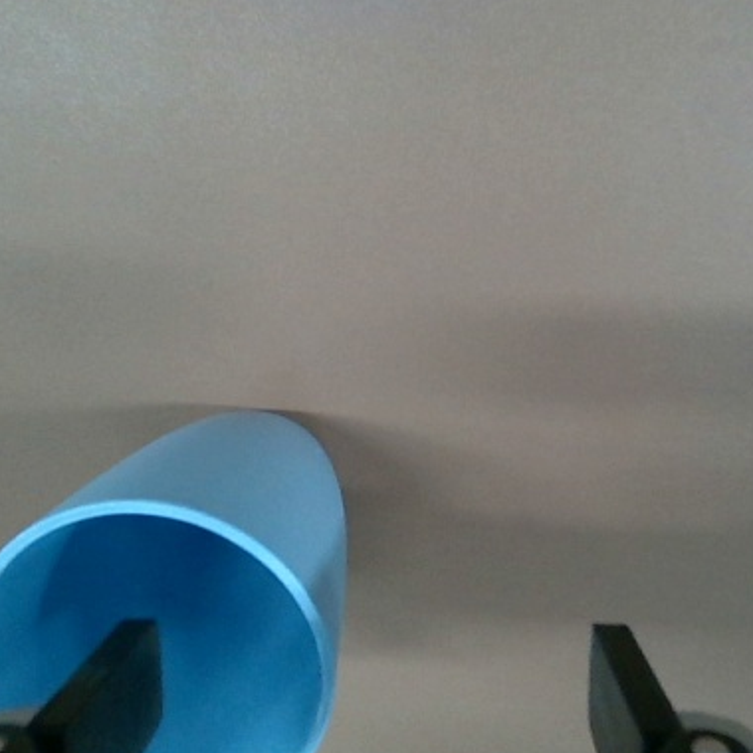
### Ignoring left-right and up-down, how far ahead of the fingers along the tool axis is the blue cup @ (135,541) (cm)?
The axial distance from the jaws to the blue cup @ (135,541) is 6.4 centimeters.

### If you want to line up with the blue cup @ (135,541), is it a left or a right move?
The blue cup @ (135,541) lies to the gripper's left.

